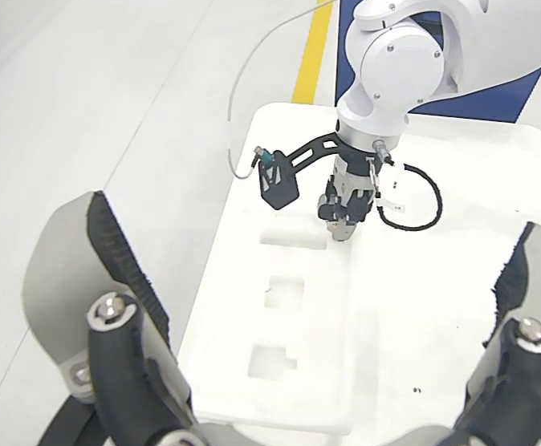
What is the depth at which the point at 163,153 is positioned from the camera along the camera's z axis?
1.57 m

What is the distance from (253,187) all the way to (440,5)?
1.411 feet

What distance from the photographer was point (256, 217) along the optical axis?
0.63 m

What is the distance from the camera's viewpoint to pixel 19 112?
178.7 centimetres

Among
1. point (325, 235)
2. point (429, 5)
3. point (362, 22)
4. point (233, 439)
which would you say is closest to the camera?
point (233, 439)

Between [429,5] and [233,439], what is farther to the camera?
[429,5]

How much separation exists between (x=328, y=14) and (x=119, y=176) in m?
1.45

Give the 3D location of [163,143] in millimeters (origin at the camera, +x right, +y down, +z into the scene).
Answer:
(-428, -319, 1600)

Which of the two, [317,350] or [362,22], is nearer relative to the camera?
[362,22]

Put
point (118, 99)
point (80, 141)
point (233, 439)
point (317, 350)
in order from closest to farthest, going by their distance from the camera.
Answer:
1. point (233, 439)
2. point (317, 350)
3. point (80, 141)
4. point (118, 99)

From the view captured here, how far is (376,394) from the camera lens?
0.47m

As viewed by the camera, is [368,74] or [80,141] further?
[80,141]

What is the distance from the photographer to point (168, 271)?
4.185 feet

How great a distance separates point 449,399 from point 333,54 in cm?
177.9

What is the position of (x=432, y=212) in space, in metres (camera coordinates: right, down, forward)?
(0.268, -0.017, 0.611)

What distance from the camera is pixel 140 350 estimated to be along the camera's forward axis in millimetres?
85

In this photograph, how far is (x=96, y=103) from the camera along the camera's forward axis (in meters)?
1.78

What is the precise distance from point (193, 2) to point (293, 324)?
2.32 m

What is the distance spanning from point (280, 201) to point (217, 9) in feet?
7.06

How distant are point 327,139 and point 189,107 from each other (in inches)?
55.97

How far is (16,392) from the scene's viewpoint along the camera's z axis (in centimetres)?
108.8

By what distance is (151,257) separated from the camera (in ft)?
4.29

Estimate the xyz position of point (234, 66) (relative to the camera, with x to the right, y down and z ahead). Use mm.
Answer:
(-175, -762, 1869)
